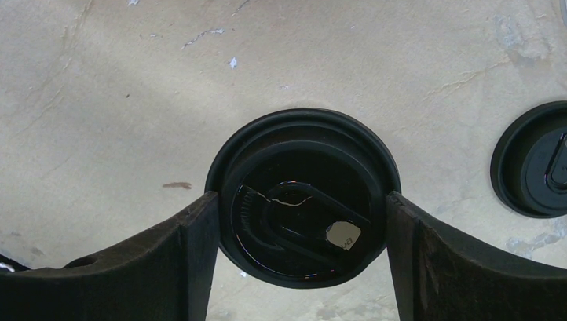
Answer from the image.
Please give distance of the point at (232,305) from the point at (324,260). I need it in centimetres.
approx. 17.3cm

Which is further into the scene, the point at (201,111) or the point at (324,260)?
the point at (201,111)

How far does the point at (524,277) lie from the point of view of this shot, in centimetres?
approx. 5.1cm

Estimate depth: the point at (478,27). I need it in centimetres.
approx. 21.5cm

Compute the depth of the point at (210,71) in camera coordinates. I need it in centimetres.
approx. 23.2cm

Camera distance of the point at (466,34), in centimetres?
approx. 21.7cm

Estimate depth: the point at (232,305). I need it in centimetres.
approx. 29.1cm

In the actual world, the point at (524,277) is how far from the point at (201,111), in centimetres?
approx. 21.8cm

